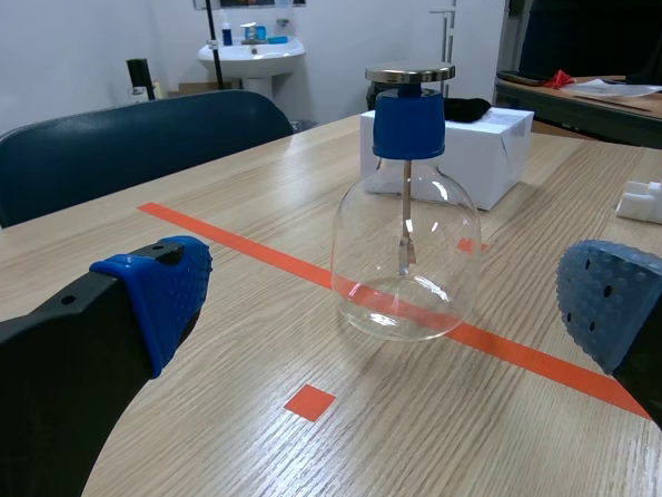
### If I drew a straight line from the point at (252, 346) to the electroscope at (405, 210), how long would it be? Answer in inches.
5.0 inches or so.

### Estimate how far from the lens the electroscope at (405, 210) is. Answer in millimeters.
228 millimeters.

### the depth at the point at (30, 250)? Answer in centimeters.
Close to 39.9 centimeters.

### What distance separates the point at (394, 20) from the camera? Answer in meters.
2.502 meters, roughly.

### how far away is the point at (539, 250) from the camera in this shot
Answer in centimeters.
Depth: 36.9 centimeters.

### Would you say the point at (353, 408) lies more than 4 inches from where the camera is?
yes

